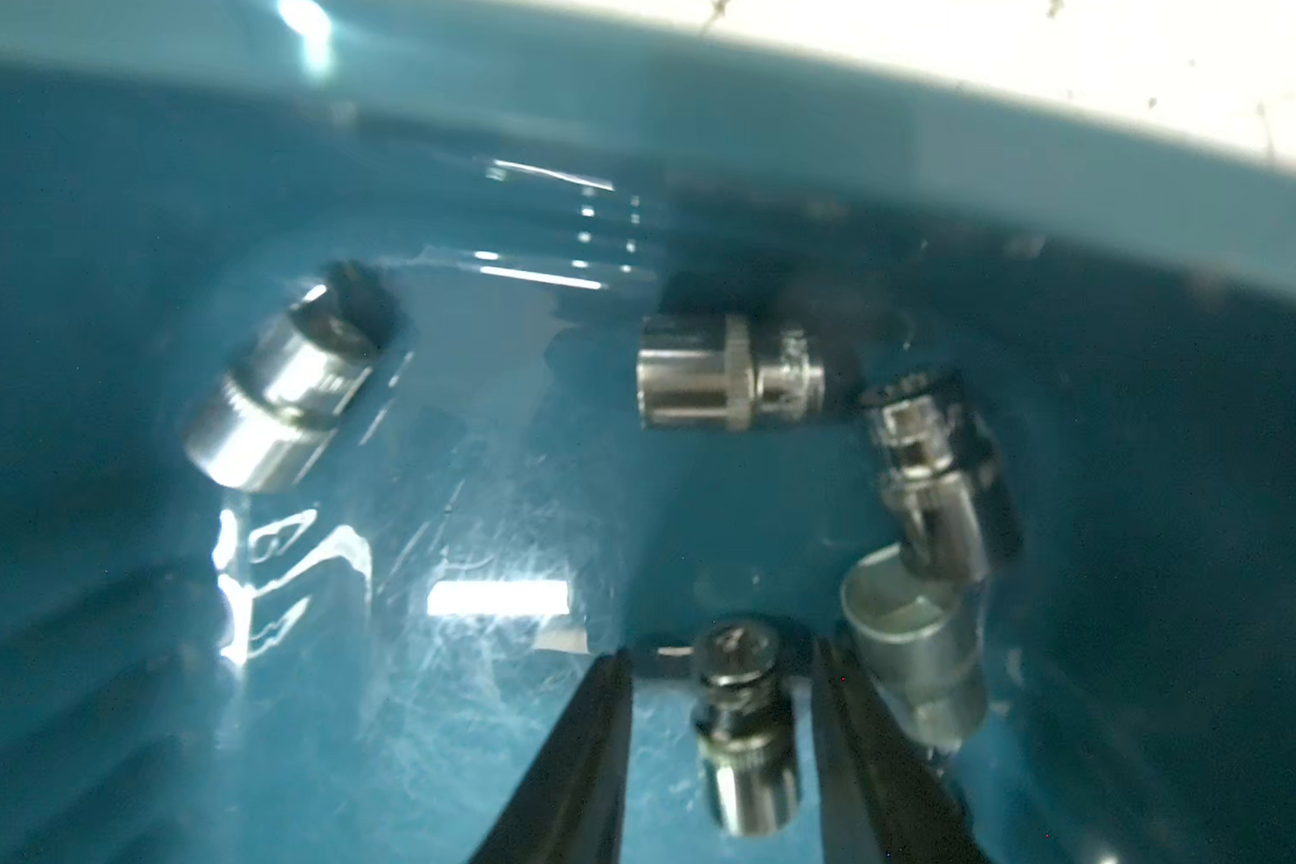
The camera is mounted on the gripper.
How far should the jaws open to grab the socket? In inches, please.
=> 0.6 in.
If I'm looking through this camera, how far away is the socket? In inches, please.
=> 3.7 in.
